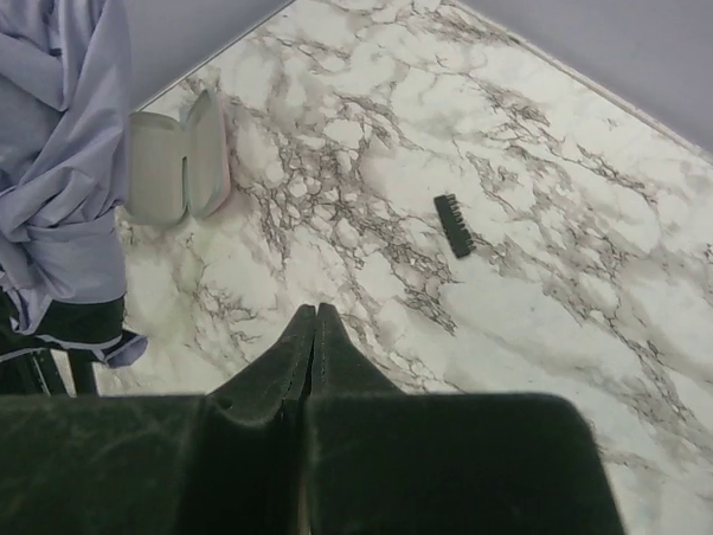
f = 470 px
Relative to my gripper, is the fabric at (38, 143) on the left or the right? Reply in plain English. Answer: Left, judging by the image.
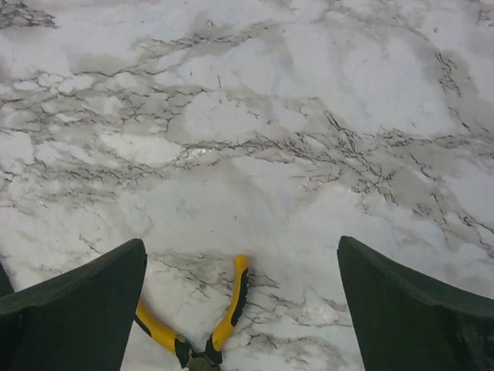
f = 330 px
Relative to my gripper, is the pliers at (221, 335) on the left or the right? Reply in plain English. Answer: Left, judging by the image.
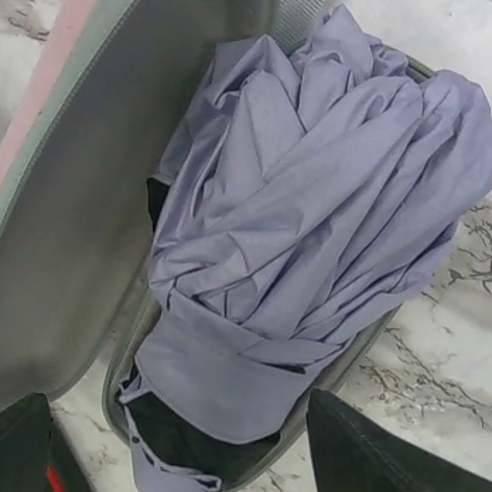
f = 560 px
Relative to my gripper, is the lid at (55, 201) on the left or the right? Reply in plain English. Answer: Left, judging by the image.
